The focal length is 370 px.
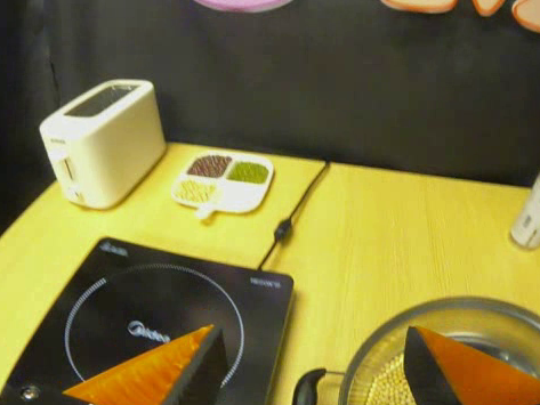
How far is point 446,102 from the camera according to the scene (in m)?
0.515

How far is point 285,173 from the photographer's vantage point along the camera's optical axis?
0.639 metres

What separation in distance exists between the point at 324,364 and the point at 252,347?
85 millimetres

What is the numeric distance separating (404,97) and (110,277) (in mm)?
521

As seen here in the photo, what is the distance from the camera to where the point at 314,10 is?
47.6cm

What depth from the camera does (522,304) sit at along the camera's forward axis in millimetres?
383

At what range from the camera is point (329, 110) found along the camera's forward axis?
59.6 centimetres

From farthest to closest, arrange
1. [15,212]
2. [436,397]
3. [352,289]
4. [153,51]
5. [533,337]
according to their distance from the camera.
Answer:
1. [15,212]
2. [153,51]
3. [352,289]
4. [533,337]
5. [436,397]

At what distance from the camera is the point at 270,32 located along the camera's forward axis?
52.6 centimetres

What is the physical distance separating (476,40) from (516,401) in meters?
0.536

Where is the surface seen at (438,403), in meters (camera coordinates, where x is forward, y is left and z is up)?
(0.099, -0.055, -0.081)

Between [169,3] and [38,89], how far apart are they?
36.9 cm

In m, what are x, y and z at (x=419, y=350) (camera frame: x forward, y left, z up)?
(0.134, -0.061, -0.073)

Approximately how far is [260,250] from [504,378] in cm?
41.7

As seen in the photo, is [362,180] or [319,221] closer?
[319,221]

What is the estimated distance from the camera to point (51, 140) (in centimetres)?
47.3

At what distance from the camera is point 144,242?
51.4 centimetres

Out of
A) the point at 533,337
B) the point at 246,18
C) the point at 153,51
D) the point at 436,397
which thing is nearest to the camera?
the point at 436,397

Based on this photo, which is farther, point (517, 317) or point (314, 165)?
point (314, 165)

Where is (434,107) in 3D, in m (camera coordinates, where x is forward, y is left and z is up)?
(0.530, -0.264, 0.174)

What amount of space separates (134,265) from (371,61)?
0.473 meters

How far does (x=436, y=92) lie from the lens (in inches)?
20.07

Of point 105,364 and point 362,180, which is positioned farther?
point 362,180
